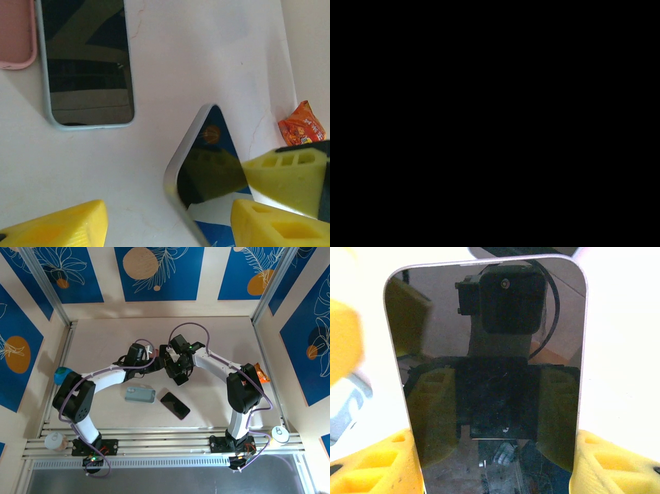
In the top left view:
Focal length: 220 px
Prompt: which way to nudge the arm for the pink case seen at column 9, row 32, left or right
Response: Left

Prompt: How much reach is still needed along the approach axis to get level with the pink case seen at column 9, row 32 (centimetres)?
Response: 8.6 cm

